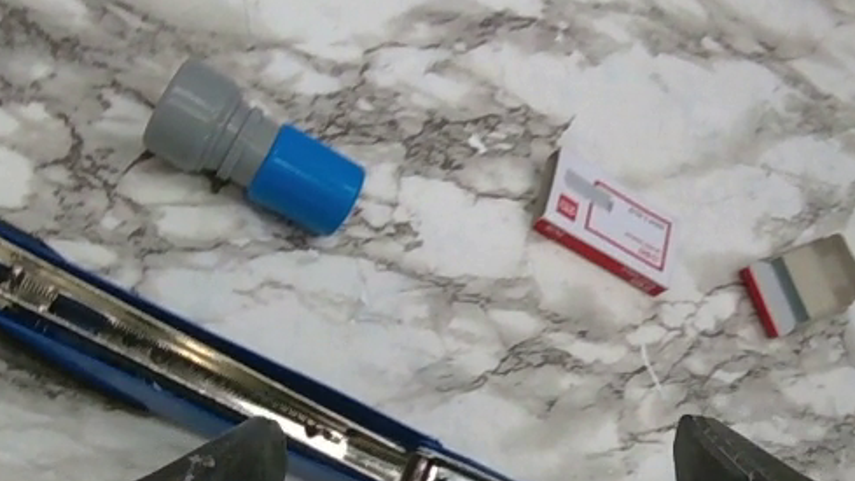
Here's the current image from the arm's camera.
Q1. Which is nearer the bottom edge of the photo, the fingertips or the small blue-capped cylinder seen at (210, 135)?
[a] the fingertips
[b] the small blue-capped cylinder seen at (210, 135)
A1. a

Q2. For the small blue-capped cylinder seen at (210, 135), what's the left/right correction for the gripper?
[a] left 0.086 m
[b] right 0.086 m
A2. a

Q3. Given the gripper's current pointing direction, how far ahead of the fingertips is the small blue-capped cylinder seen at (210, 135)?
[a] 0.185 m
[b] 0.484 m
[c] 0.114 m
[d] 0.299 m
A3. c

